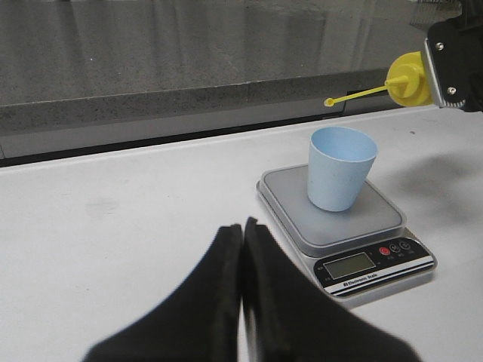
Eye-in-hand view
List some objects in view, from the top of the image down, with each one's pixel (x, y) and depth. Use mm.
1. light blue cup: [341, 158], 460 mm
2. gray electronic scale: [364, 253], 416 mm

